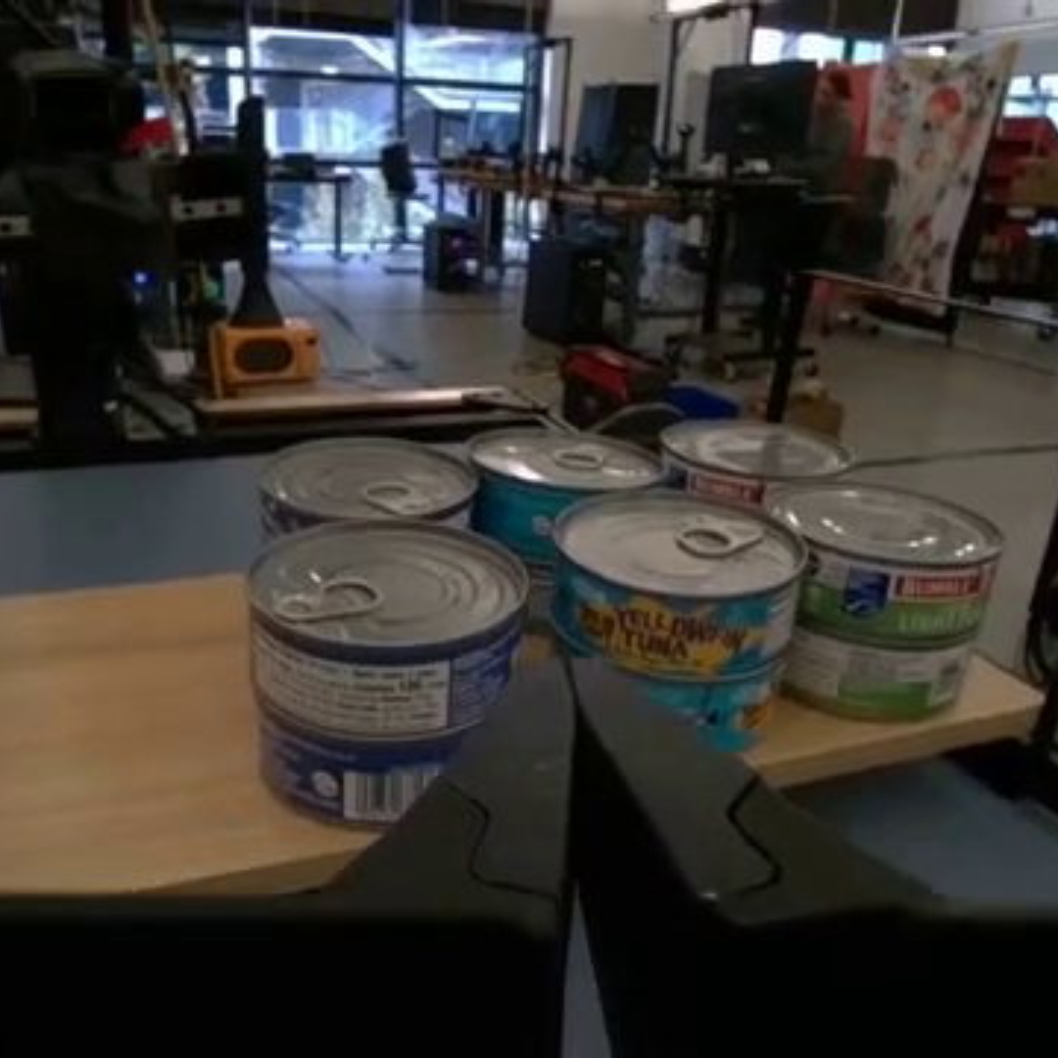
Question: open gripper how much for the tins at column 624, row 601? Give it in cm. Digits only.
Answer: 7.3

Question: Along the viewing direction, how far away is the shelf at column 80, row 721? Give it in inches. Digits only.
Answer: 12.6

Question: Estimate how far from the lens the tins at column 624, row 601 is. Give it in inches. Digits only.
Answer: 11.6

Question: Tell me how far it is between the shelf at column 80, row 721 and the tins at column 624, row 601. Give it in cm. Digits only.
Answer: 18.5

